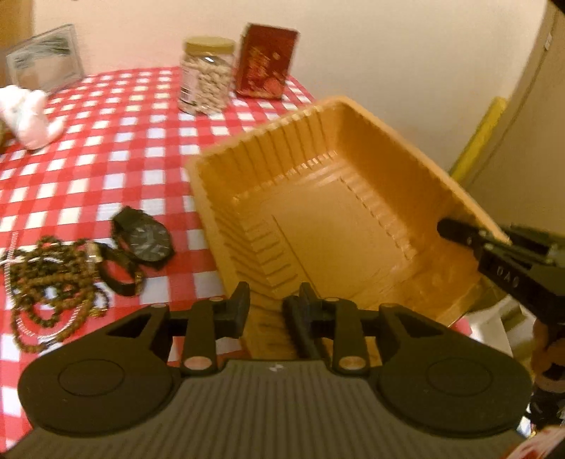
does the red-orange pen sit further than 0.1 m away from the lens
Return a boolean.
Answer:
No red-orange pen visible.
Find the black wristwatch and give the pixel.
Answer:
(145, 239)
